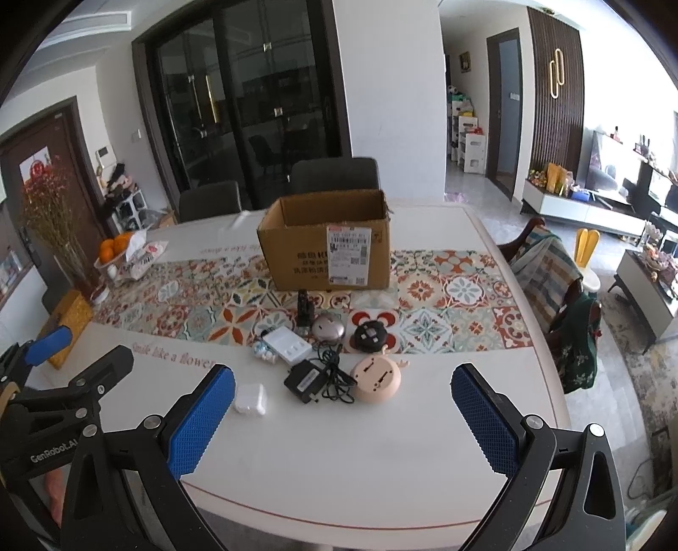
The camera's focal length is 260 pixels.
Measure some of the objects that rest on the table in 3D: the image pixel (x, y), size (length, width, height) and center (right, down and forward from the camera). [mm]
1. pink round device: [377, 377], [68, 66, 38], [51, 146, 337] mm
2. black power adapter: [305, 379], [53, 51, 34], [-46, 152, 351] mm
3. silver computer mouse: [326, 327], [49, 44, 31], [-17, 93, 421] mm

